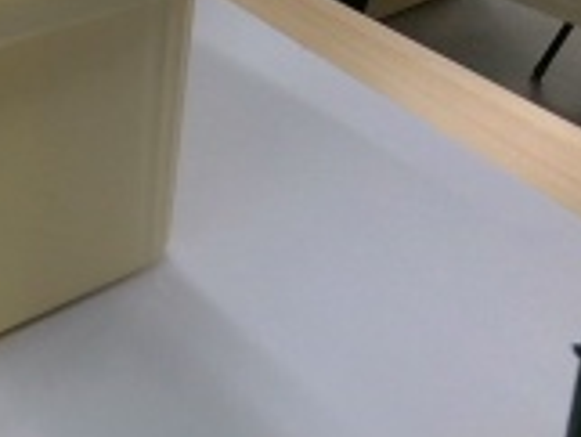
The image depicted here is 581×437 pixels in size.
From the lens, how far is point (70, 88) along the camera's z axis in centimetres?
24.2

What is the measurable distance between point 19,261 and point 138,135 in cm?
6.3

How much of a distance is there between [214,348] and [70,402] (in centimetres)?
6.0

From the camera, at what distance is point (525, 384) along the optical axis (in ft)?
1.008

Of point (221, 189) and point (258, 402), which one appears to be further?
point (221, 189)

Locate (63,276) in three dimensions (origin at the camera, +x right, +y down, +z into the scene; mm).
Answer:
(-88, 22, 294)

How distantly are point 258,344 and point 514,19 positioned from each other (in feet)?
6.253

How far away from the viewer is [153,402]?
0.908ft

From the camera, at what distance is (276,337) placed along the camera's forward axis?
12.20 inches

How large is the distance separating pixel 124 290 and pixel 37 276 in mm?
45

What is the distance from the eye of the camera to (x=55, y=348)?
0.954 ft

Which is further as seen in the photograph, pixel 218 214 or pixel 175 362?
pixel 218 214

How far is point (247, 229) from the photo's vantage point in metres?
0.358

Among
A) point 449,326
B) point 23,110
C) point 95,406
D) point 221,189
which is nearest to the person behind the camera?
point 23,110

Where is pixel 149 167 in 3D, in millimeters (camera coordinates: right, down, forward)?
(-52, -19, 290)

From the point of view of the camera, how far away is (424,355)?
31.2cm

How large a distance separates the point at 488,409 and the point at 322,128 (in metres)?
0.183

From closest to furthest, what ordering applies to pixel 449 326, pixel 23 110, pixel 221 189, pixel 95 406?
pixel 23 110
pixel 95 406
pixel 449 326
pixel 221 189

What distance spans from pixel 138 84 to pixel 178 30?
0.021 m

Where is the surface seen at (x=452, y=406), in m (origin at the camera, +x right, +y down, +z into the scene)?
(0.056, 0.068, 0.295)

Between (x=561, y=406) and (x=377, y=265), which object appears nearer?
(x=561, y=406)

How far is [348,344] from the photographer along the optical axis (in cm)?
31.1

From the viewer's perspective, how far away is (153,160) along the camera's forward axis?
29.0 cm
